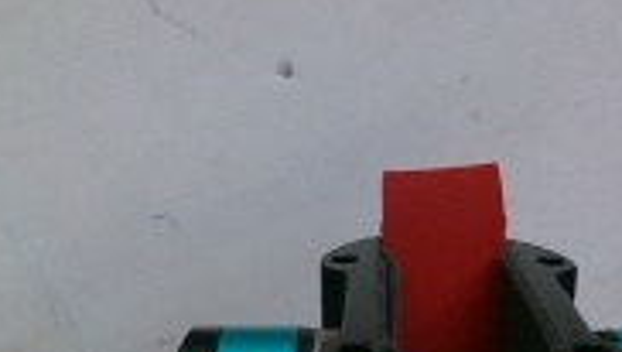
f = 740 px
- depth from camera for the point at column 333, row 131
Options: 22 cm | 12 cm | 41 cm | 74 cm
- 22 cm
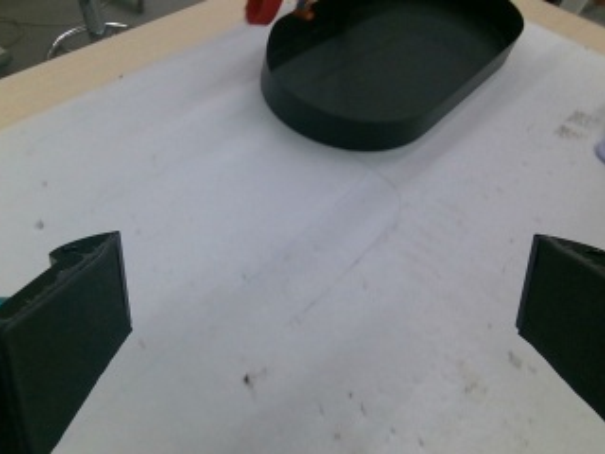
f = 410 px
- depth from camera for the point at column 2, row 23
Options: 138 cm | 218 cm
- 138 cm
